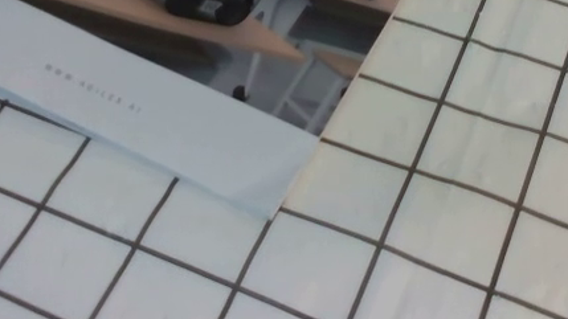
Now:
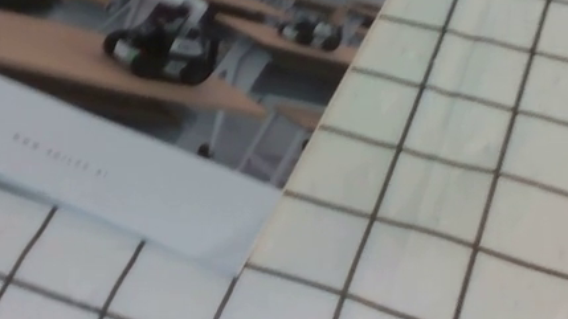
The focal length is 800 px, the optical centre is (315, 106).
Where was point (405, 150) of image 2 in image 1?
[447, 104]
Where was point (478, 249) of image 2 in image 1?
[521, 209]
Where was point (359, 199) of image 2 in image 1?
[398, 150]
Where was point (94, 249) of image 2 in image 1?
[125, 187]
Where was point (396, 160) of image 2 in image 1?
[438, 114]
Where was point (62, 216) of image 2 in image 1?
[95, 148]
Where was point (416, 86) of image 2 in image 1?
[460, 39]
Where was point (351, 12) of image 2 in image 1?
out of view
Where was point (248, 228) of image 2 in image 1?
[283, 174]
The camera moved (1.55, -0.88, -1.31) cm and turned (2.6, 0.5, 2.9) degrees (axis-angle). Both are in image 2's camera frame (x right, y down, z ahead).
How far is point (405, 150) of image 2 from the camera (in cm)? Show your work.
Same point in image 1: (447, 104)
Lens distortion: small
Corrected for the turn = (447, 104) rotated by (-2.6, -0.5, -2.9) degrees = (441, 134)
Disparity in x = 441 - 405 = 36 px
Pixels from centre = 441 - 315 = 126 px
Depth = (focal length * move right - pixels from centre * move ahead) / disparity = (800 * 1.55 - 126 * (-1.31)) / 36 = (1240 - (-165.06)) / 36 = 1405.06 / 36 = 39.0 cm
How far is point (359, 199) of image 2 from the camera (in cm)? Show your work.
Same point in image 1: (398, 150)
Lens distortion: small
Corrected for the turn = (398, 150) rotated by (-2.6, -0.5, -2.9) degrees = (394, 182)
Disparity in x = 394 - 359 = 35 px
Pixels from centre = 394 - 315 = 79 px
Depth = (focal length * move right - pixels from centre * move ahead) / disparity = (800 * 1.55 - 79 * (-1.31)) / 35 = (1240 - (-103.49)) / 35 = 1343.49 / 35 = 38.4 cm
